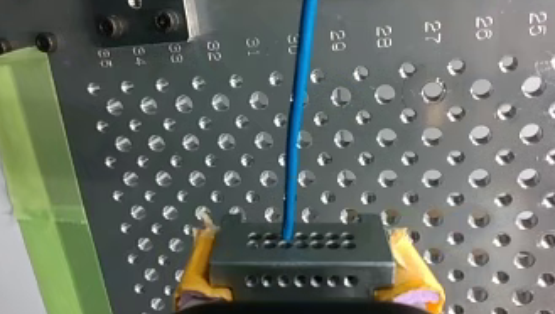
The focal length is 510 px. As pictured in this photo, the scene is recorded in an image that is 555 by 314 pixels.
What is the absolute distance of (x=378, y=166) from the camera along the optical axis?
0.238 meters

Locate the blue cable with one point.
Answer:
(299, 112)

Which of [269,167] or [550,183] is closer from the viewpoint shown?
[550,183]

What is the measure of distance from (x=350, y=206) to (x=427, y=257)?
0.045 meters

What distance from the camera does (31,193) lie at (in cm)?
30.6

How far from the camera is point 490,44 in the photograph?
208 mm

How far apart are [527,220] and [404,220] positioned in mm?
54

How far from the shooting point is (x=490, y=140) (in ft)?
0.719

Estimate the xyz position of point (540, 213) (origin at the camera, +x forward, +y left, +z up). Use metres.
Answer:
(0.223, -0.117, -0.025)

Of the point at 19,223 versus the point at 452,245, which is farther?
the point at 19,223

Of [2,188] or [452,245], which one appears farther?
[2,188]

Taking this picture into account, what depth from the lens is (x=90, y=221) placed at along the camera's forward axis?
30.0 cm

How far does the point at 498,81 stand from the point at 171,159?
0.534 ft

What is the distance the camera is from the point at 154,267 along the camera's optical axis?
297 millimetres

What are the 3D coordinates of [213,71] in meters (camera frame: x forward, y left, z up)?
(0.247, 0.031, 0.041)

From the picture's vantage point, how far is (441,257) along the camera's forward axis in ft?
0.802

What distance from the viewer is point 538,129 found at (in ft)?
0.696

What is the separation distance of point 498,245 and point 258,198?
118mm
